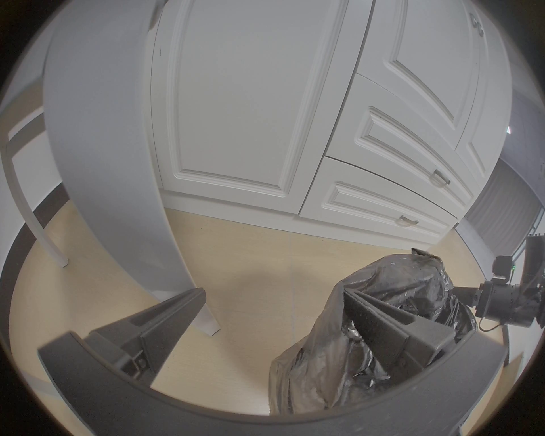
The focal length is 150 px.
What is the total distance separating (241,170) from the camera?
0.329 metres

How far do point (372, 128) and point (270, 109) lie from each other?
215mm

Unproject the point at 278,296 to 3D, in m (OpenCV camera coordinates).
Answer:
(0.015, 0.180, 0.317)

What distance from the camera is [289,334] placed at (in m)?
0.256

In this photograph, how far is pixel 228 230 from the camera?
1.400 ft

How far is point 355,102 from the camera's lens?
21.3 centimetres

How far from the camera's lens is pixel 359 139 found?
0.263m

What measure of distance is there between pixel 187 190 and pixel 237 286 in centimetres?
28.5

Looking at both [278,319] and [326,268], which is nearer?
[278,319]

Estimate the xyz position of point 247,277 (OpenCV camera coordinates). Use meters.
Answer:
(-0.057, 0.141, 0.336)

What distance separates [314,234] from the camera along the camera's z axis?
477 mm

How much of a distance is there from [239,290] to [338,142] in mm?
388

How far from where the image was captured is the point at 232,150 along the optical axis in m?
0.298

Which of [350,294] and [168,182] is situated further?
[168,182]

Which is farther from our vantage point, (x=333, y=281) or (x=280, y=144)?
(x=333, y=281)

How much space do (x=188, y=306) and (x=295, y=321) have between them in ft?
0.950

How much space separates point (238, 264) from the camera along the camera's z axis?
0.356 metres

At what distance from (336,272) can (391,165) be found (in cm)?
32.5

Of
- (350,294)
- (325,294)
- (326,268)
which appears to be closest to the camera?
(350,294)

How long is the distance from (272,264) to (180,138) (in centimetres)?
38.3

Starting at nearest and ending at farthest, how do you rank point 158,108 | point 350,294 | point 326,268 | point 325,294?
1. point 350,294
2. point 158,108
3. point 325,294
4. point 326,268

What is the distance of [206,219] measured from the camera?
1.424ft

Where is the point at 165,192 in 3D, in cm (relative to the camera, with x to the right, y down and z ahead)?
(-31.9, -7.7, 38.2)
